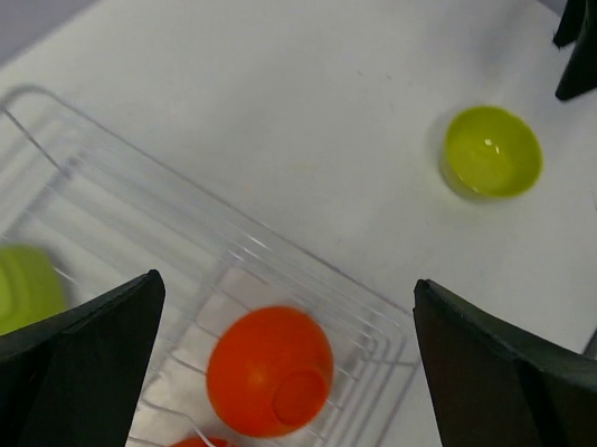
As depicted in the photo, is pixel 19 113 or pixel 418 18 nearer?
pixel 19 113

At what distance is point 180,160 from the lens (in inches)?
18.93

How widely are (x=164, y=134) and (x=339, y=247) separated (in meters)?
0.229

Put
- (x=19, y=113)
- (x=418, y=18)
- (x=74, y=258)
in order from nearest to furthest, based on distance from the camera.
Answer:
1. (x=74, y=258)
2. (x=19, y=113)
3. (x=418, y=18)

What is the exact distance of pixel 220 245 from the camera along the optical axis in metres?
0.457

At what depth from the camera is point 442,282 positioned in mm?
472

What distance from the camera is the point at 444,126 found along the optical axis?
535 mm

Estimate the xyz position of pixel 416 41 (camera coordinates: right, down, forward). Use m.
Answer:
(0.154, -0.237, 0.572)

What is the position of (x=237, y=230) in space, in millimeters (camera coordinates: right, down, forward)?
(-64, 8, 464)

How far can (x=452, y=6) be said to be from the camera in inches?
23.58

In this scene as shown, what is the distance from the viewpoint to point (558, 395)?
0.206ft

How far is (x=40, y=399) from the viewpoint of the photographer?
0.083 metres

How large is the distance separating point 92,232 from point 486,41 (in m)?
0.546

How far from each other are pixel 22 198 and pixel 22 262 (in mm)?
101

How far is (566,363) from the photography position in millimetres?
77

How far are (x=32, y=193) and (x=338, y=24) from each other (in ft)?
1.348

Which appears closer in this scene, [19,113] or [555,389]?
[555,389]

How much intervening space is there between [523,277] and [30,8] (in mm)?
622

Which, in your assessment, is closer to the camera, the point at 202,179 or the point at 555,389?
the point at 555,389

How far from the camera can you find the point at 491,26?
59.6 cm

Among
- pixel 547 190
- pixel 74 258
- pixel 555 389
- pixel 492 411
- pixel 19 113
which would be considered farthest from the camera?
pixel 547 190

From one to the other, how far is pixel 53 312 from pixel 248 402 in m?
0.198

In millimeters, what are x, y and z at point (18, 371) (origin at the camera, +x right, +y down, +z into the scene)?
(-50, 26, 77)
